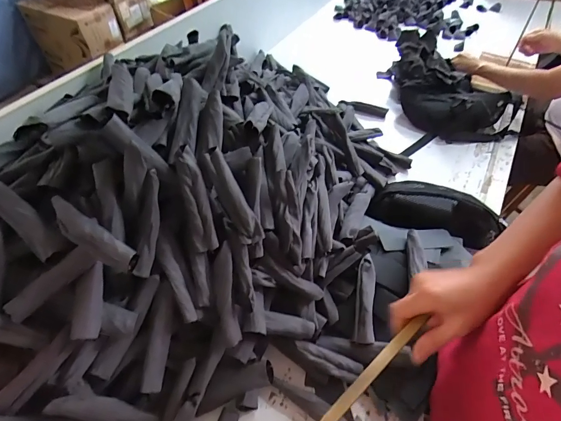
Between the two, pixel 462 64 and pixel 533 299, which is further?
pixel 462 64

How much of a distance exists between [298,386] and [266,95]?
22.33 inches

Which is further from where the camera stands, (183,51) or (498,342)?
(183,51)

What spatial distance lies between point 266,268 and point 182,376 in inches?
7.79

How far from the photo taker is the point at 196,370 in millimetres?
510

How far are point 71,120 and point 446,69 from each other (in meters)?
1.067

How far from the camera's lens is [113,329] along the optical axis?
1.489 feet

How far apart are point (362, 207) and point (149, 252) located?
1.382 ft

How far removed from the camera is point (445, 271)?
1.391 ft

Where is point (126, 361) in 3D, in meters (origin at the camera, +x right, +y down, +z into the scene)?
(-0.218, 0.214, 0.488)

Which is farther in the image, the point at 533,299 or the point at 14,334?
the point at 14,334

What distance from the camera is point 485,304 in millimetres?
373

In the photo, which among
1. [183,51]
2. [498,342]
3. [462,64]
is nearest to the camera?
[498,342]

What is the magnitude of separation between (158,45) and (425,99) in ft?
2.432

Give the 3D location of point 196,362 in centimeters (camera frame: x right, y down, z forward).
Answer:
(-12.5, 22.6, 51.2)

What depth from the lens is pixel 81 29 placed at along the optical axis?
2.209 m

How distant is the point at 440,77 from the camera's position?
3.493 feet

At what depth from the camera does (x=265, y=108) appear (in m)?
0.674

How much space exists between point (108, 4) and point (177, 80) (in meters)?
2.244

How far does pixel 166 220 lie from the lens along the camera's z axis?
484 millimetres

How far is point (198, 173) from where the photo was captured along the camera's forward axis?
0.488m

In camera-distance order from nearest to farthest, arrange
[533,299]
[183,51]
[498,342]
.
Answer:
[533,299], [498,342], [183,51]

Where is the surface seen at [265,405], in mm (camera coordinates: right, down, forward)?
(-23, 309, 543)
